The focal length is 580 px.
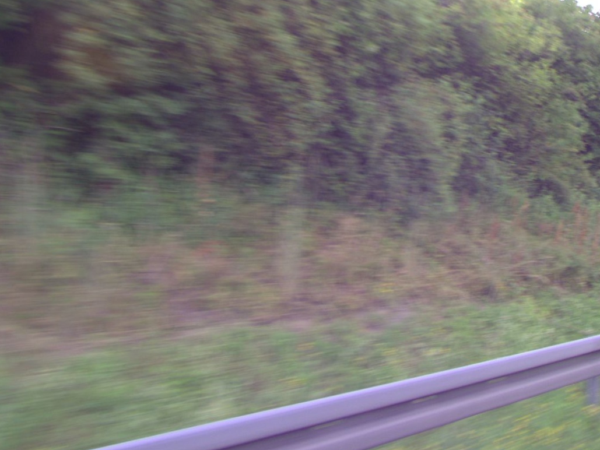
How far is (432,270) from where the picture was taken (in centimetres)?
788

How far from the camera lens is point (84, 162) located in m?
6.85

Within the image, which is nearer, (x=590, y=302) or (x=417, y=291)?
(x=417, y=291)

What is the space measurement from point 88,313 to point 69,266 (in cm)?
58

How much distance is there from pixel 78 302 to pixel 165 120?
278 centimetres

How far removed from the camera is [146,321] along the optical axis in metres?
5.54

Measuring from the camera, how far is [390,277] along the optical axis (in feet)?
23.9

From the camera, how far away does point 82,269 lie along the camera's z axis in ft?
18.6

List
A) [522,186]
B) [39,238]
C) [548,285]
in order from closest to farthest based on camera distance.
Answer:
[39,238]
[548,285]
[522,186]

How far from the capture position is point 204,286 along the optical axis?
6.23m

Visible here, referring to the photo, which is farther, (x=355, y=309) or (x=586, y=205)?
(x=586, y=205)

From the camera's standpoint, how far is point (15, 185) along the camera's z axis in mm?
6407

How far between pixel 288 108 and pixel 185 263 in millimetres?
2721

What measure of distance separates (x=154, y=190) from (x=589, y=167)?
11.9 meters

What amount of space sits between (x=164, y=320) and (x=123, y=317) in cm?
35

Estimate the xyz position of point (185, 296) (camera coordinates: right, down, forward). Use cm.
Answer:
(-112, 69, 606)

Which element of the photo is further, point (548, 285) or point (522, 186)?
point (522, 186)

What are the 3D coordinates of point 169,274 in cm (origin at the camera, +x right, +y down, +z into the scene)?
(-129, 48, 611)

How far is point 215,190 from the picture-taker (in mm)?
7304

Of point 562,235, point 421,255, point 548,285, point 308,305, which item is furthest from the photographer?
point 562,235

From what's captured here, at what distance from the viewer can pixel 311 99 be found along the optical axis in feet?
24.9

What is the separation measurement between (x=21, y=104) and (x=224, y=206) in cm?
240

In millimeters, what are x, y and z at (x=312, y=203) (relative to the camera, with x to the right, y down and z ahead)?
(194, -297, 8457)
